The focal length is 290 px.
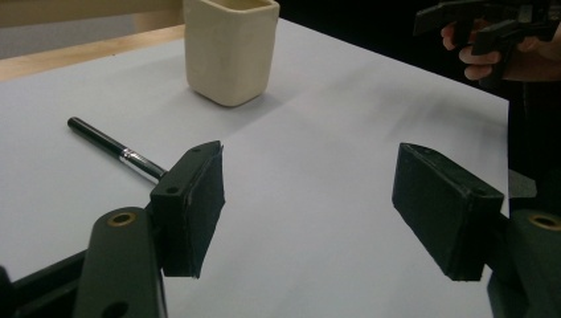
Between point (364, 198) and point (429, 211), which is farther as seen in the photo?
point (364, 198)

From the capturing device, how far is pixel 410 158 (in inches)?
3.71

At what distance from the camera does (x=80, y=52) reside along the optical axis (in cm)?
42.9

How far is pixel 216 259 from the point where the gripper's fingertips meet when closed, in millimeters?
119

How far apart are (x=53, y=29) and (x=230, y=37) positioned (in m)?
1.895

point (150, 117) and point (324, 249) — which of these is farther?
point (150, 117)

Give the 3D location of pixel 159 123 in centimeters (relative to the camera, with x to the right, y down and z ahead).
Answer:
(-12.5, -3.6, 29.6)

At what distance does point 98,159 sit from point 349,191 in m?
0.224

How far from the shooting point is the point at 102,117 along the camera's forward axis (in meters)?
0.287

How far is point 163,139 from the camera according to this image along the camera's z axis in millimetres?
278

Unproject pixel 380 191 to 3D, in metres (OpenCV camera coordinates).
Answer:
(0.096, 0.031, 0.276)

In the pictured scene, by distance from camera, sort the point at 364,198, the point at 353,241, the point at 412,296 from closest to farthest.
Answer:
the point at 412,296 < the point at 353,241 < the point at 364,198

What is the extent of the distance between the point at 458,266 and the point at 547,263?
23 mm

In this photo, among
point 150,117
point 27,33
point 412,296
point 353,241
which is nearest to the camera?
point 412,296

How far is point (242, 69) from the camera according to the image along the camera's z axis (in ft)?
0.994

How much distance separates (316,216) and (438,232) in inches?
6.37

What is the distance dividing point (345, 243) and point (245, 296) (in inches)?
3.45

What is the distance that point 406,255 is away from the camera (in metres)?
0.225

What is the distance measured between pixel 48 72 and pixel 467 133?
0.534m

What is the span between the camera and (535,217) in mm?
67

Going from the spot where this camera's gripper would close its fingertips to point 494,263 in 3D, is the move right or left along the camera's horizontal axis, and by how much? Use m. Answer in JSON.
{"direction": "right", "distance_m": 0.042}

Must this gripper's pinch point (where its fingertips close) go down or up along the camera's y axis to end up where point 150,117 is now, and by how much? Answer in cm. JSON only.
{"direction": "up", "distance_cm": 4.6}

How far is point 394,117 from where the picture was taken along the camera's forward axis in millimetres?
388

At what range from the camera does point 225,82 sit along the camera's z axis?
0.308 meters

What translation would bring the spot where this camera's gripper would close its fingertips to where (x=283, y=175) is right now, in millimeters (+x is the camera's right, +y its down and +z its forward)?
(-7, 13, 157)

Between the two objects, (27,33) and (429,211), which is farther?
(27,33)

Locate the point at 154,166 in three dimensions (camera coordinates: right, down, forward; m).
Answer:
(-0.102, 0.006, 0.232)
